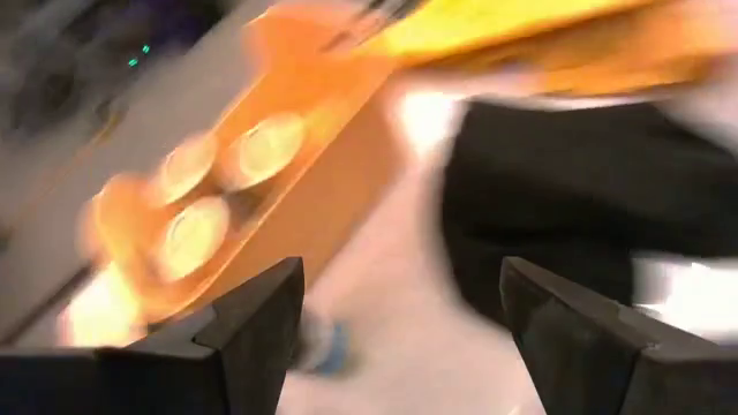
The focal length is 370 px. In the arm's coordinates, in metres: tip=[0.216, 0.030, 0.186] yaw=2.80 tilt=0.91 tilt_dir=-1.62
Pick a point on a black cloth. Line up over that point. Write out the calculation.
Black cloth: pixel (577, 219)
Going straight down, the gripper lands at: (484, 361)
Offset right in the image ~ 0.079 m
Offset up in the image ~ 0.084 m
Image right, in the arm's axes = (cos(yaw), sin(yaw)) = (cos(2.80), sin(2.80)) = (-0.942, 0.335)
Image up, in the arm's axes = (-sin(yaw), cos(yaw)) = (-0.335, -0.942)
Move = offset right * image right + offset up * image up = 0.079 * (-0.942, 0.335) + 0.084 * (-0.335, -0.942) = (-0.103, -0.053) m
Goal = tip + move = (0.216, 0.030) + (-0.103, -0.053) = (0.113, -0.023) m
Length of the move = sqrt((-0.103)**2 + (-0.053)**2) = 0.116 m
Lined up before moving (within 0.02 m)? 0.116 >= 0.02, so no
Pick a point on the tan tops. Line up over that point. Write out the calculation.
Tan tops: pixel (195, 239)
Going straight down, the gripper lands at: (484, 361)
Offset right in the image ~ -0.178 m
Offset up in the image ~ 0.078 m
Image right, in the arm's axes = (cos(yaw), sin(yaw)) = (cos(2.80), sin(2.80)) = (-0.942, 0.335)
Image up, in the arm's axes = (-sin(yaw), cos(yaw)) = (-0.335, -0.942)
Move = offset right * image right + offset up * image up = -0.178 * (-0.942, 0.335) + 0.078 * (-0.335, -0.942) = (0.142, -0.133) m
Goal = tip + move = (0.216, 0.030) + (0.142, -0.133) = (0.358, -0.103) m
Length of the move = sqrt(0.142**2 + (-0.133)**2) = 0.195 m
Lined up before moving (within 0.02 m)? 0.195 >= 0.02, so no
